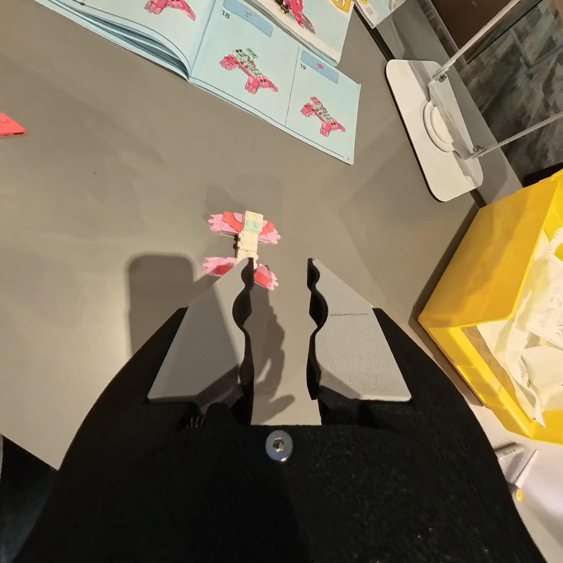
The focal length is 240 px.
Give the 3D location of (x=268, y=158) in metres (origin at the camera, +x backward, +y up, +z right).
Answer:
(-0.249, 0.130, -0.013)

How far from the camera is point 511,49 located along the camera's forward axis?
2.398m

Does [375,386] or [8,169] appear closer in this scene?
[375,386]

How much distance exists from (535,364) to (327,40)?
0.484 m

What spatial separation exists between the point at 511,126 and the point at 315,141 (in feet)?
9.988

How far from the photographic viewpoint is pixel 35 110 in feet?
0.565

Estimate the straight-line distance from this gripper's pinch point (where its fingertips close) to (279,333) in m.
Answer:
0.100

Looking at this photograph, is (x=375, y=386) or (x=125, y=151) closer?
(x=375, y=386)

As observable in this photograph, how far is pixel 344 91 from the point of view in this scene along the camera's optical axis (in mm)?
307

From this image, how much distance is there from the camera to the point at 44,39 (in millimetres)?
180

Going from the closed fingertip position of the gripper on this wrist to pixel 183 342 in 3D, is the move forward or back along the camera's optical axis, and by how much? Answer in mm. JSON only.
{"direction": "back", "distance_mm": 74}

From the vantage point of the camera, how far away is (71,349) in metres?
0.165

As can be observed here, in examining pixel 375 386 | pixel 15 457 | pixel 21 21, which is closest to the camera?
pixel 375 386

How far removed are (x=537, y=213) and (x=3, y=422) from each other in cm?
53.9

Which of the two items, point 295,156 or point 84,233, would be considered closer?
point 84,233

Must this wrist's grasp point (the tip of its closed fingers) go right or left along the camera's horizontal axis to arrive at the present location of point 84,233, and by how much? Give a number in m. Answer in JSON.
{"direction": "left", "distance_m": 0.146}

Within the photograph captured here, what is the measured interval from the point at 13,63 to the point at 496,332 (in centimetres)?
51.2

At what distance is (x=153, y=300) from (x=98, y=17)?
0.760 ft

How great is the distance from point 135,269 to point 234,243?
0.084m

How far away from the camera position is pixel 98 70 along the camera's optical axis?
19.2 cm

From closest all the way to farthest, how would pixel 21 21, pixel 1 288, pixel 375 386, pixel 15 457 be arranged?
1. pixel 375 386
2. pixel 1 288
3. pixel 21 21
4. pixel 15 457

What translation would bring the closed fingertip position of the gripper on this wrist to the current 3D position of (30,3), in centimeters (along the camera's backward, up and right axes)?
(-2.5, 19.7, -18.9)

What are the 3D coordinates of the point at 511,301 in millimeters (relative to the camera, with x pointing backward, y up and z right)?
(-227, -19, 221)

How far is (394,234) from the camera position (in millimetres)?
315

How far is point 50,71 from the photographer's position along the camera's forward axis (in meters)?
0.179

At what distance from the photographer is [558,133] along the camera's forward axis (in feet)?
8.639

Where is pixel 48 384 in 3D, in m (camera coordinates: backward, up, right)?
(-0.157, -0.069, -0.155)
